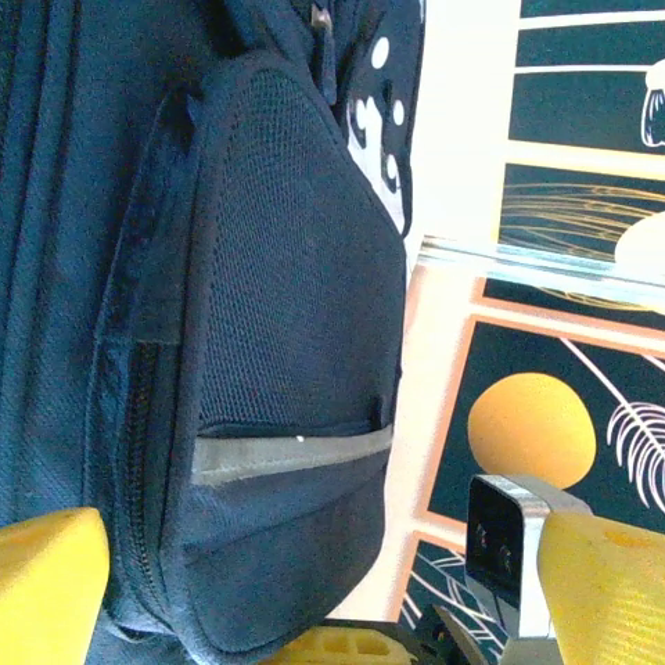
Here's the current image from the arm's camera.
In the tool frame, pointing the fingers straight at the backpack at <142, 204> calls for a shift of 4.7 centimeters to the left and 3.9 centimeters up.
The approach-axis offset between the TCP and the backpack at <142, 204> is 7.6 centimeters.
